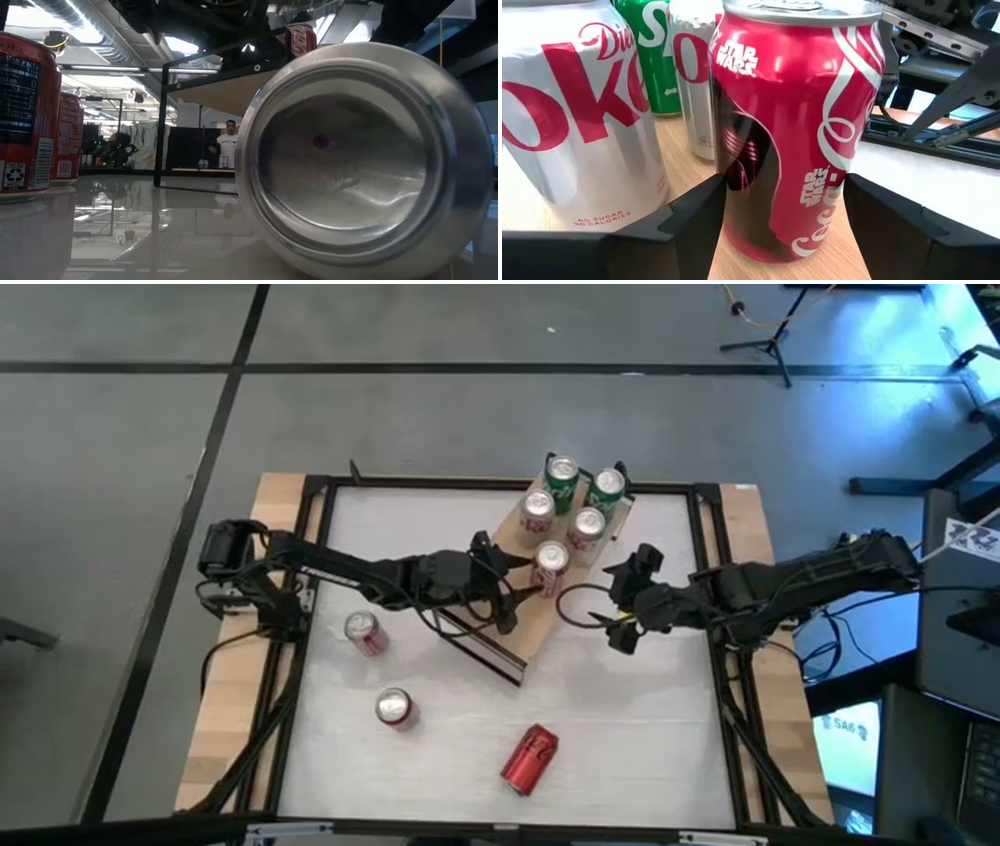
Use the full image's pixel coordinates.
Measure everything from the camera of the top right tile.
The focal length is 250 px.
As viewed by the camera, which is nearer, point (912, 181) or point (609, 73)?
point (609, 73)

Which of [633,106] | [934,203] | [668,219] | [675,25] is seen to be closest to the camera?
[668,219]

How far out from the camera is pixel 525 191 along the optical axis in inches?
6.79

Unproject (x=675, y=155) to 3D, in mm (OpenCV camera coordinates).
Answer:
(-64, 10, 207)

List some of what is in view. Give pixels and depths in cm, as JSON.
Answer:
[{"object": "shelf board", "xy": [689, 160], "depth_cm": 20.1}, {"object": "silver Diet Coke can", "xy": [580, 116], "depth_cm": 9.8}]

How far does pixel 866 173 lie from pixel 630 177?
37.9 centimetres

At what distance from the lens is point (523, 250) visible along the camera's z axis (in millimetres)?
37

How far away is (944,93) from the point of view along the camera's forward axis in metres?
0.165

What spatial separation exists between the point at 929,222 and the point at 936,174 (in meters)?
0.434

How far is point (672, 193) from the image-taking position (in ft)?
0.563

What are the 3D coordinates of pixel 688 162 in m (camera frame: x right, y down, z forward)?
(-0.051, 0.015, 0.199)

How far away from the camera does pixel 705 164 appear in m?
0.197

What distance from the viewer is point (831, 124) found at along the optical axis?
8.0 cm

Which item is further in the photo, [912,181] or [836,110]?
[912,181]

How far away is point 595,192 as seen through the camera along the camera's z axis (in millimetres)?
118

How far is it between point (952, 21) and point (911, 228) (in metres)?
0.189

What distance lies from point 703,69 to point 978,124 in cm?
47.8

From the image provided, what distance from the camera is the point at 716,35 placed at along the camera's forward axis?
86 millimetres
